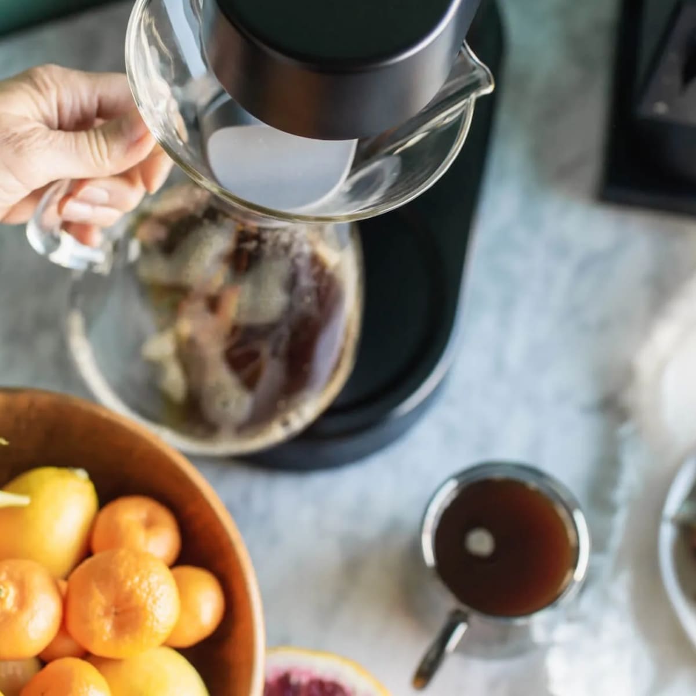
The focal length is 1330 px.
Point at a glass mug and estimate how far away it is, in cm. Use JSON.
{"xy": [500, 550], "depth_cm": 61.7}
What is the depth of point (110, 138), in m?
0.519
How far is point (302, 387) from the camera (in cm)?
59.8
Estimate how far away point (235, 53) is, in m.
0.422
